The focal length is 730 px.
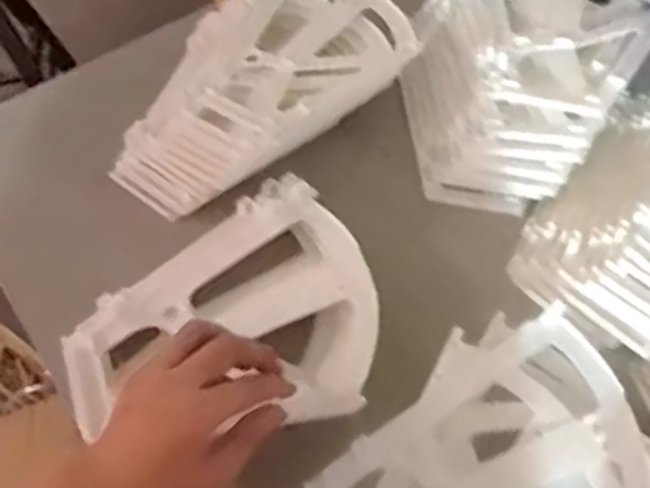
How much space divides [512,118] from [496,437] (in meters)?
0.331

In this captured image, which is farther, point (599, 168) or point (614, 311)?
point (599, 168)

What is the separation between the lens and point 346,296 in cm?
60.6

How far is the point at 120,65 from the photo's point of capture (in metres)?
0.887

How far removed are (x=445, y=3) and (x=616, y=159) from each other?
10.84 inches

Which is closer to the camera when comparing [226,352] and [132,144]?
[226,352]

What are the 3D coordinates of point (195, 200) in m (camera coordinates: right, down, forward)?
(-0.127, -0.043, 0.710)

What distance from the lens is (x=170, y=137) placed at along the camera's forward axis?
2.324 feet

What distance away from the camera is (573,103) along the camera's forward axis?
0.673 meters

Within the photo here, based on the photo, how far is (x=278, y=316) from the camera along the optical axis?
610mm

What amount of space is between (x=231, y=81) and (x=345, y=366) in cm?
32.2

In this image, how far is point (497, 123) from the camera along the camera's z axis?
0.693m

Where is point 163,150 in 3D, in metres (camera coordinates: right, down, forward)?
(-0.158, -0.091, 0.709)

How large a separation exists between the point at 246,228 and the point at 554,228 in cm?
27.9

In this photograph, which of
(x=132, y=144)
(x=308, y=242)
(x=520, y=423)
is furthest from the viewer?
(x=132, y=144)

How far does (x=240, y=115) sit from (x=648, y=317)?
402 millimetres

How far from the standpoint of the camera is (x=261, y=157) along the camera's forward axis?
680 mm

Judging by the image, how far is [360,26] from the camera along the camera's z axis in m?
0.753

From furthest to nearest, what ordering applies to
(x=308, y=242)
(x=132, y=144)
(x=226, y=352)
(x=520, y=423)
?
1. (x=132, y=144)
2. (x=308, y=242)
3. (x=520, y=423)
4. (x=226, y=352)

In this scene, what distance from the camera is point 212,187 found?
2.269 ft

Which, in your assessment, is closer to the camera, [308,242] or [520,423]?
[520,423]

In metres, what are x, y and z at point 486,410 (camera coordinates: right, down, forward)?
(0.122, 0.126, 0.550)

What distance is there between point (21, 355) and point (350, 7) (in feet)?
2.765
